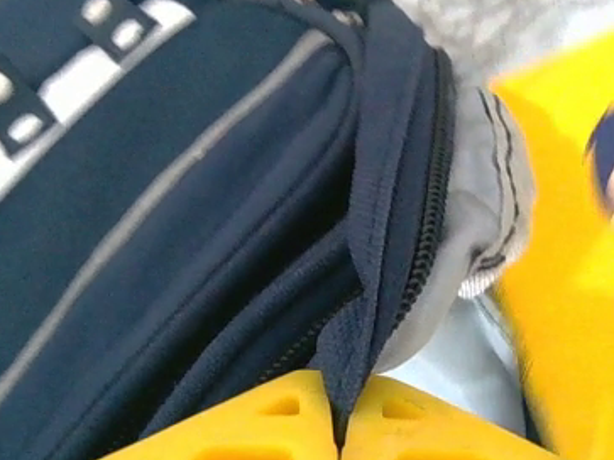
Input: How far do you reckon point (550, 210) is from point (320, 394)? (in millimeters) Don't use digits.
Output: One hundred fifty-eight millimetres.
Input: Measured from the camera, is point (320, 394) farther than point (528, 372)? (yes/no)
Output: No.
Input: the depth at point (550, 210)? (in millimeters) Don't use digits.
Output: Two hundred seventeen millimetres.
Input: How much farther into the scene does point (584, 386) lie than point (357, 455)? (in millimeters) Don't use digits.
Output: One hundred thirty millimetres.
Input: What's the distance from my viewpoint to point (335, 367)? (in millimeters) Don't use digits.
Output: Eighty-five millimetres.
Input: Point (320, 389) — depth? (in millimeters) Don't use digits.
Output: Eighty-five millimetres.
